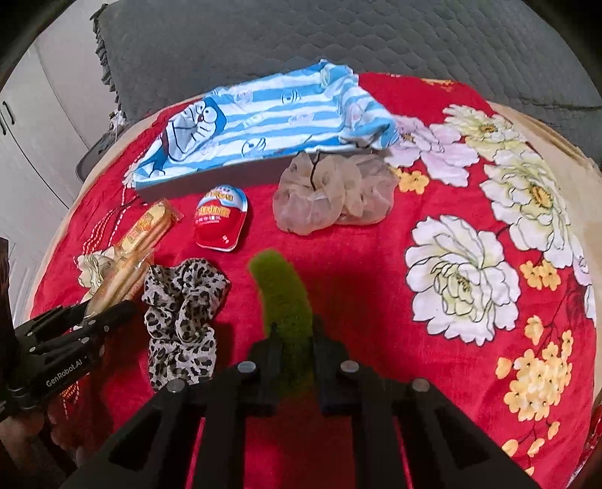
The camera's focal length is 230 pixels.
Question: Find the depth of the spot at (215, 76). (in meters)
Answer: 0.47

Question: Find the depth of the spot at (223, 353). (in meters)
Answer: 0.15

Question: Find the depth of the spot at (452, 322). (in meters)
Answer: 0.13

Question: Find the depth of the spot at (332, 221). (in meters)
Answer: 0.15

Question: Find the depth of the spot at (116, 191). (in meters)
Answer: 0.29

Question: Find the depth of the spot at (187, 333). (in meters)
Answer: 0.12

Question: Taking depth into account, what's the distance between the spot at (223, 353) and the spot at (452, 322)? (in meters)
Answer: 0.16

